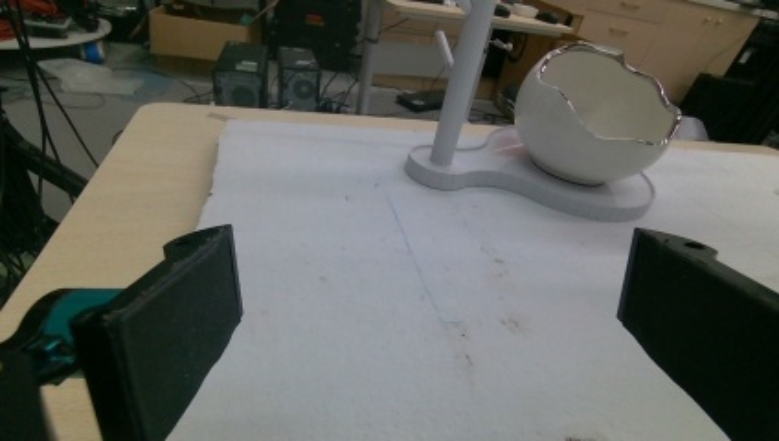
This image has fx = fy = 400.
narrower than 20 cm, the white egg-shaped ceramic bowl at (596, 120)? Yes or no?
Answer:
Yes.
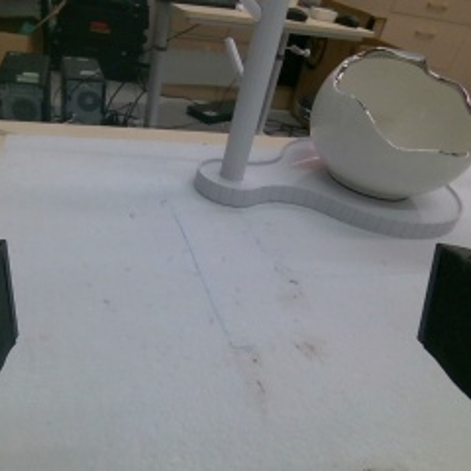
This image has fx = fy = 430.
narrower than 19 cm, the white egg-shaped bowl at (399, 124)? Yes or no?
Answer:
Yes.
